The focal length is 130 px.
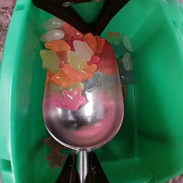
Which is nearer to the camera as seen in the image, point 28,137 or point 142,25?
point 28,137

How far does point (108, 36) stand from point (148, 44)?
4.5 centimetres

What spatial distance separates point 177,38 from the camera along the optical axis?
7.7 cm

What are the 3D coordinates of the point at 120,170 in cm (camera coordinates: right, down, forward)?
(3.2, 8.2, 11.8)

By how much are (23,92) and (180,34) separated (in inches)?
4.51

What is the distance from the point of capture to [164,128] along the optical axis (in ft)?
0.307

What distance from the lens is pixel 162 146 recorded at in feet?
0.303

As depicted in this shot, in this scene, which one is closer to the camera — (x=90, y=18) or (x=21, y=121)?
(x=21, y=121)

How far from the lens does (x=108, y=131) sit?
0.315 ft

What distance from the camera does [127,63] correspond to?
0.473 feet

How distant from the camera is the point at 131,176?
0.101 meters

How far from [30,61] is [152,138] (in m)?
0.119

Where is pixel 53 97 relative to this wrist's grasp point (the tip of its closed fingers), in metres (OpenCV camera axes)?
(-0.023, -0.047, 0.006)

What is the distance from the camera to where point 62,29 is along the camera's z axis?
106mm

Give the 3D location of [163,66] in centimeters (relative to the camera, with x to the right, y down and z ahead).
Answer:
(6.0, -2.0, 9.6)

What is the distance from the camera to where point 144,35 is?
0.117m

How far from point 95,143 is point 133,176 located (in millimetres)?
56

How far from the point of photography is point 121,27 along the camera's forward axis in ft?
0.418

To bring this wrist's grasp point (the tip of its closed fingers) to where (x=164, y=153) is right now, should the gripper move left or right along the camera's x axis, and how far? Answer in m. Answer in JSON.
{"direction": "right", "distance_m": 0.068}

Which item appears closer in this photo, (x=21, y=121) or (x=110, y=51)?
(x=21, y=121)

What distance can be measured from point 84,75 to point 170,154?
95 millimetres

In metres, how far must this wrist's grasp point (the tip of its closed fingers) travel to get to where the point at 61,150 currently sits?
0.029

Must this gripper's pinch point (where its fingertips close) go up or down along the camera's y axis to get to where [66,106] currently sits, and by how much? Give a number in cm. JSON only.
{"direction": "up", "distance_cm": 4.1}

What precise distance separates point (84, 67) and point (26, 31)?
54 millimetres

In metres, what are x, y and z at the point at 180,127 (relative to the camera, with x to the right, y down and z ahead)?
(0.064, 0.025, 0.077)

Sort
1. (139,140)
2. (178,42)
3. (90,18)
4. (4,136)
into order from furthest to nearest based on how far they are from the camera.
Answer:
(139,140), (90,18), (178,42), (4,136)

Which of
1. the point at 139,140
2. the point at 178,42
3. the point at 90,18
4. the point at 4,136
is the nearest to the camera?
the point at 4,136
